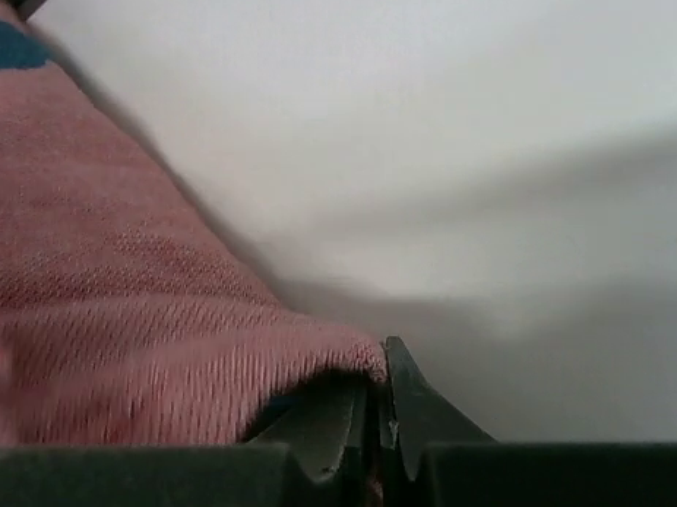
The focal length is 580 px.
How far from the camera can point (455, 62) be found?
14.8 centimetres

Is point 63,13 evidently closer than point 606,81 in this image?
No

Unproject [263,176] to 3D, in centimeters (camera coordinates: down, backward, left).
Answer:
(-2.6, -19.8, 2.5)

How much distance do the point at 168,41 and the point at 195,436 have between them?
0.182 m

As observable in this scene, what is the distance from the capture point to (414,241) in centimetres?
15.5

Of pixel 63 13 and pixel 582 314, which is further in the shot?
pixel 63 13

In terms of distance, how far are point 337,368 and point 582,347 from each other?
56 millimetres

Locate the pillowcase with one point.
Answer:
(98, 301)

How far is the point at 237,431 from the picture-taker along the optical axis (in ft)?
0.358

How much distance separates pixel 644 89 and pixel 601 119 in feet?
0.033

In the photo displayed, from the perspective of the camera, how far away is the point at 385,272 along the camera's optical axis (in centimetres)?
16.2

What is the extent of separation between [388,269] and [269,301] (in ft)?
0.123

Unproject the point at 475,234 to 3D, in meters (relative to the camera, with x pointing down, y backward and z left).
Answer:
(-0.005, -0.143, -0.035)

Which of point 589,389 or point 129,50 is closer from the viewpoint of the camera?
point 589,389

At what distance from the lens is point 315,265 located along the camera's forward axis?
18.1 cm

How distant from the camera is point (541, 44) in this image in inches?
5.20

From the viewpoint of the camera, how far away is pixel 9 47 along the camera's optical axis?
0.876 ft

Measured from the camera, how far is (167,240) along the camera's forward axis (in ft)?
0.583
